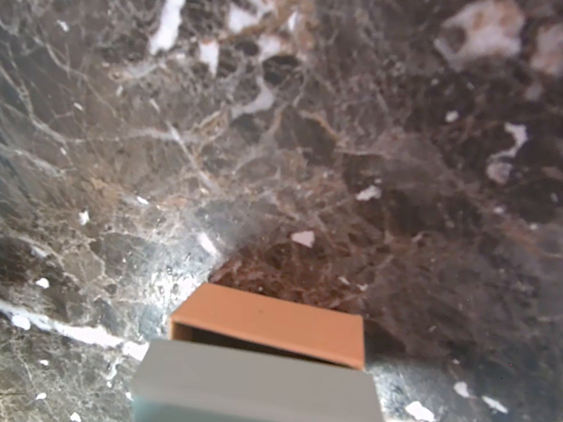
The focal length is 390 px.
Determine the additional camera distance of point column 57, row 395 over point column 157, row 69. 2.9 centimetres
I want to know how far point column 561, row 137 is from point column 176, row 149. 9.4 centimetres
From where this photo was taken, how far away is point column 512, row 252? 10.4 centimetres
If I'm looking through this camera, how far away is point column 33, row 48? 11.2 centimetres
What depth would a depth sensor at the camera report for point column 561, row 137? 9.8 centimetres
